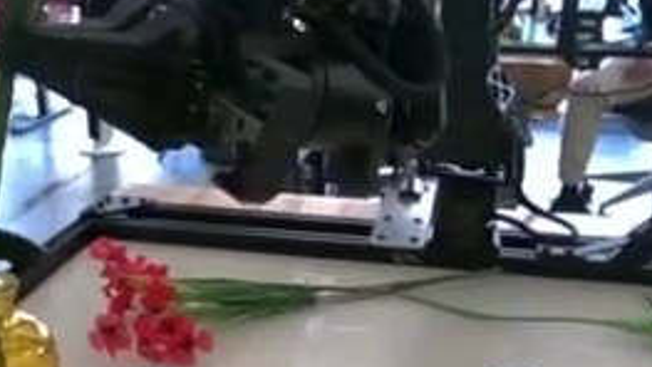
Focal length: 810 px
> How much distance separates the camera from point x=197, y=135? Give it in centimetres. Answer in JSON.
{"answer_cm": 35.8}
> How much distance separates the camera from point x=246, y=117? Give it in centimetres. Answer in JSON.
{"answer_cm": 33.7}
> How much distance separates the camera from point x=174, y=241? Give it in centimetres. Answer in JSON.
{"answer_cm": 78.0}
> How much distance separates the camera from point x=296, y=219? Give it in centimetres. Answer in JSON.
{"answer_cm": 81.9}
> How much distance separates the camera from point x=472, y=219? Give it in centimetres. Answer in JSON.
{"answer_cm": 74.0}
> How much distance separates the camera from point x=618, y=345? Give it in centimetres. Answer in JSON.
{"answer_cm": 62.0}
